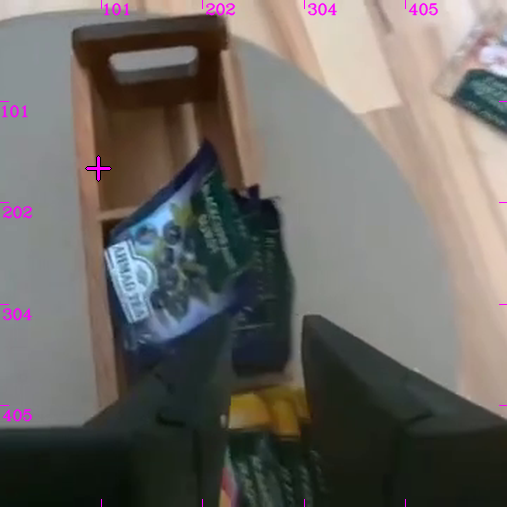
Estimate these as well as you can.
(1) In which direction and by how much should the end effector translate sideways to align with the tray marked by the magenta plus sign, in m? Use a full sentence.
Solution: To line the gripper up with the tray marked by the magenta plus sign, it needs to move 0.067 m left.
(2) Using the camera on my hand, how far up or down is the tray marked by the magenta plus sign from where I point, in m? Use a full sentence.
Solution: In the eye-in-hand camera, the up/down gap between the gripper's aim and the tray marked by the magenta plus sign is 0.022 m up.
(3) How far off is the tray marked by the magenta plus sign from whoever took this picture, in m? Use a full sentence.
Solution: The depth of the tray marked by the magenta plus sign is 0.200 m.
